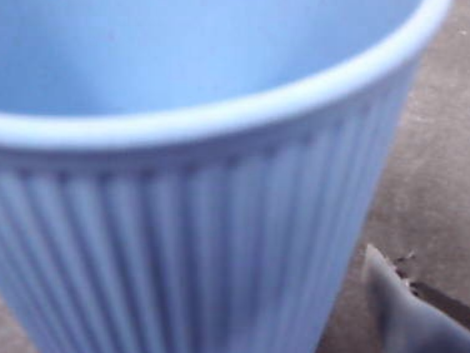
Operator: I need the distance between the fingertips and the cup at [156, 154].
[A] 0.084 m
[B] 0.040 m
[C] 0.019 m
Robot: A
